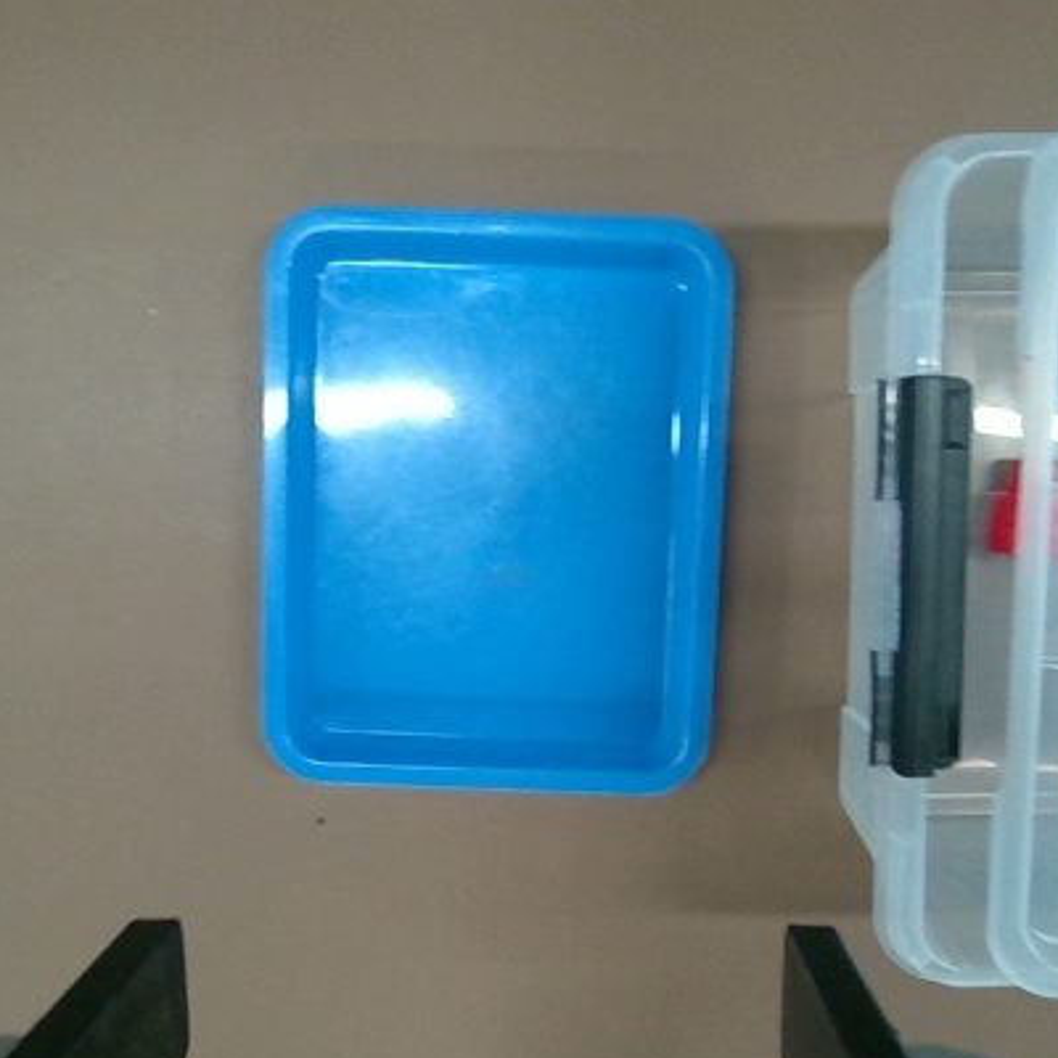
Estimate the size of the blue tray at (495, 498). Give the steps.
Actual size ≈ 33.1 cm
Opposite edges: (481, 787), (503, 213)
Apparent size = sqrt((503 - 481)^2 + (787 - 213)^2) = 574 px
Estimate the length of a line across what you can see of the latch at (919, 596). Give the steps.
Actual size ≈ 17.7 cm
Opposite edges: (914, 778), (927, 377)
Apparent size = sqrt((927 - 914)^2 + (778 - 377)^2) = 401 px
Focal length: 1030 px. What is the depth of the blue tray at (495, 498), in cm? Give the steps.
Depth = focal length * actual size / apparent size = 1030 * 33.1 / 574 = 59.4 cm
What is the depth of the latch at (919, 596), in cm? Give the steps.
Depth = focal length * actual size / apparent size = 1030 * 17.7 / 401 = 45.5 cm
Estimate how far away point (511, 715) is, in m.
0.633
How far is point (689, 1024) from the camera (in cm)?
65.8
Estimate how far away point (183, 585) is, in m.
0.623
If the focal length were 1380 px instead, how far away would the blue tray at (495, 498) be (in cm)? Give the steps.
Depth = focal length * actual size / apparent size = 1380 * 33.1 / 574 = 79.6 cm
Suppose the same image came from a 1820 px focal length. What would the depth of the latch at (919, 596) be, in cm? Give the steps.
Depth = focal length * actual size / apparent size = 1820 * 17.7 / 401 = 80.3 cm
